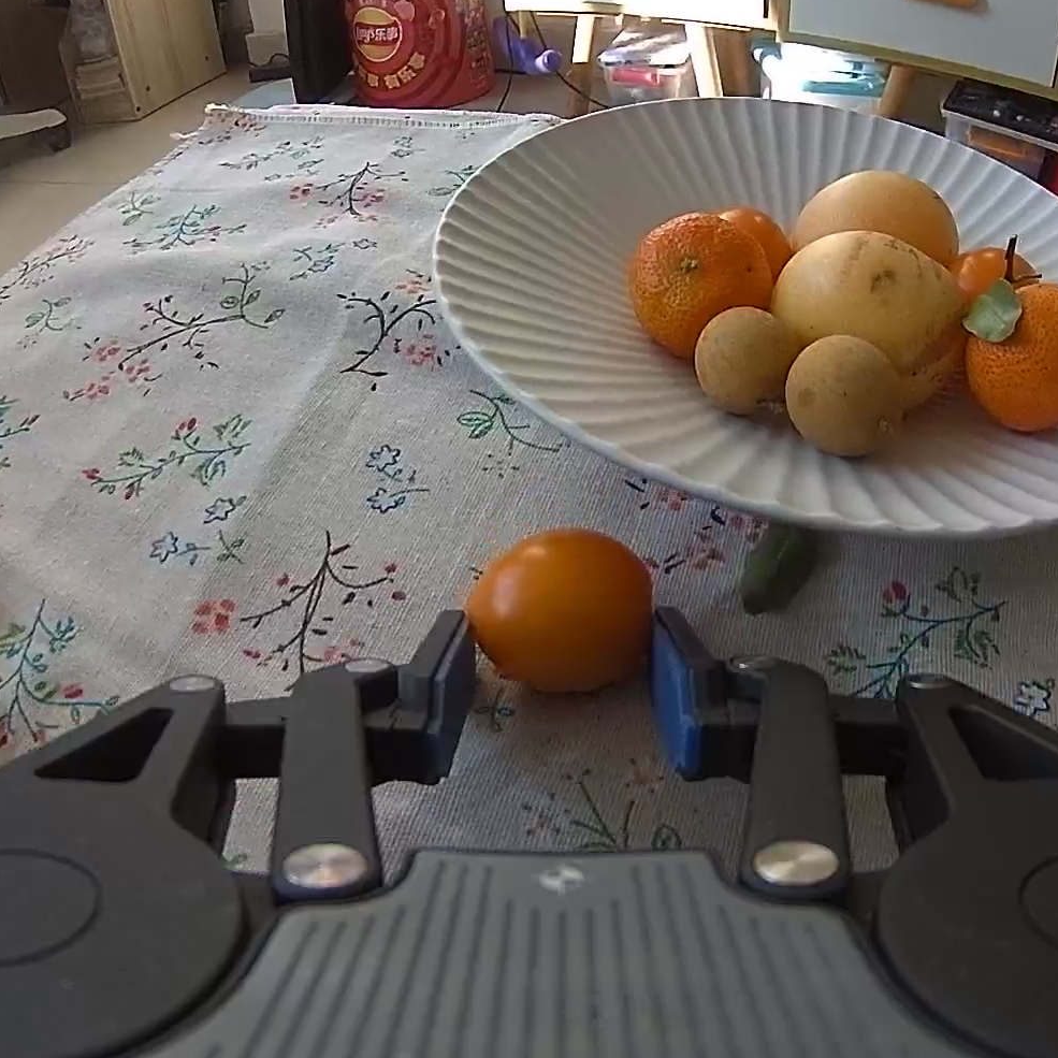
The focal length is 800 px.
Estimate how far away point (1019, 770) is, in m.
0.069
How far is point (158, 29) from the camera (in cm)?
141.6
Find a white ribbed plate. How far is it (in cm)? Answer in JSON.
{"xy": [521, 278], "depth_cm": 20.9}
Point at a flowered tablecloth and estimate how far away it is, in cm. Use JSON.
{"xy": [189, 362], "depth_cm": 24.5}
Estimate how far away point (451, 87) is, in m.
1.243
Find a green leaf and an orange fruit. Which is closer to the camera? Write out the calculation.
Green leaf: pixel (773, 566), depth ≈ 17.5 cm
Orange fruit: pixel (565, 607), depth ≈ 13.7 cm
Compare the depths: 13.7 < 17.5
Closer: orange fruit
